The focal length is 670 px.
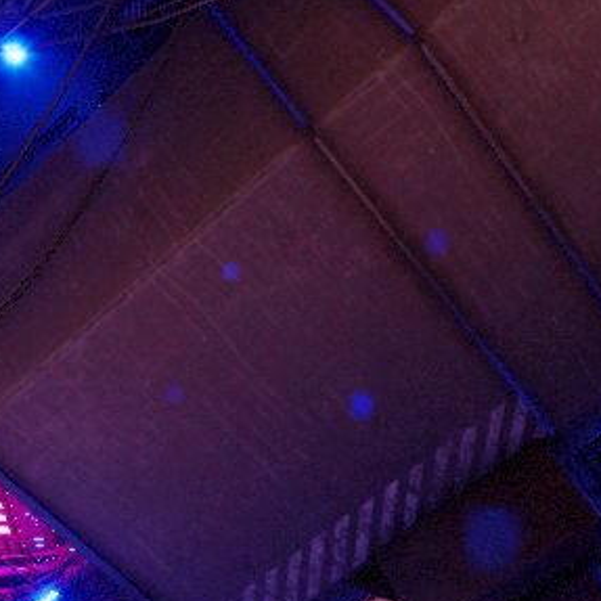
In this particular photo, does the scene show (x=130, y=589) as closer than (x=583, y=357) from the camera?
No

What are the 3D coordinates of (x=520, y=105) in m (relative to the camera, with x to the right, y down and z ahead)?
(2.36, -2.08, 7.37)

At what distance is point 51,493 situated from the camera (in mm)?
8600

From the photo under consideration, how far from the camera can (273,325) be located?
315 inches

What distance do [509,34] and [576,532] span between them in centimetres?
579

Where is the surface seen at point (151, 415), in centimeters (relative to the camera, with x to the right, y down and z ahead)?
(-188, 146, 832)

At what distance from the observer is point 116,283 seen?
7.95 m

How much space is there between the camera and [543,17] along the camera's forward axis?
7.11 meters

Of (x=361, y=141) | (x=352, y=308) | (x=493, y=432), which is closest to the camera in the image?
(x=361, y=141)

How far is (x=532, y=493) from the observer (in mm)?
8433

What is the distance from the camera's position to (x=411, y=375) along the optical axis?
828 cm

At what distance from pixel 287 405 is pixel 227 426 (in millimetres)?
820

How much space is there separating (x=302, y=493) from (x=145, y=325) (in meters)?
3.02

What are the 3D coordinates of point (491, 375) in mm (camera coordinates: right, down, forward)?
(2350, 954, 8323)

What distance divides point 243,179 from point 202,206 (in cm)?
59

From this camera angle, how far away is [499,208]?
7.70 m

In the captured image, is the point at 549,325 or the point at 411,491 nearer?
the point at 549,325

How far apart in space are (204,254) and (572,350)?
15.1 feet

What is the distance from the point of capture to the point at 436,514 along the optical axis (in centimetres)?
885

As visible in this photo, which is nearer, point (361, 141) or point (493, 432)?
point (361, 141)

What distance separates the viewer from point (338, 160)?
7.46 metres

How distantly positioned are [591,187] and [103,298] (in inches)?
227

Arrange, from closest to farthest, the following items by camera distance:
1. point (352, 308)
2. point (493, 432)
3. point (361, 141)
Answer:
point (361, 141) < point (352, 308) < point (493, 432)
